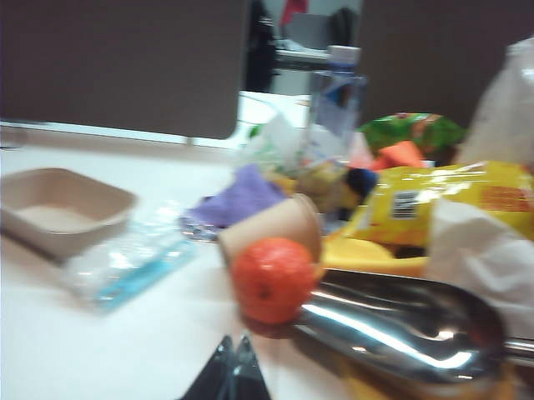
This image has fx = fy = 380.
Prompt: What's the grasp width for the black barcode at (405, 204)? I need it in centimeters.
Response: To grasp the black barcode at (405, 204), the gripper must open about 2.4 centimeters.

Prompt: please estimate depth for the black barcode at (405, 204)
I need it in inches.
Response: The range from the camera to the black barcode at (405, 204) is 16.3 inches.

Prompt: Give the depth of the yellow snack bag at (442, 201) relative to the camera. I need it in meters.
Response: Seen from the camera, the yellow snack bag at (442, 201) lies at a depth of 0.386 meters.

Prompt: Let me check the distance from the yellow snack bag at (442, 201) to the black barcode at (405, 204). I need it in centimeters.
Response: distance from the yellow snack bag at (442, 201) to the black barcode at (405, 204) is roughly 4.0 centimeters

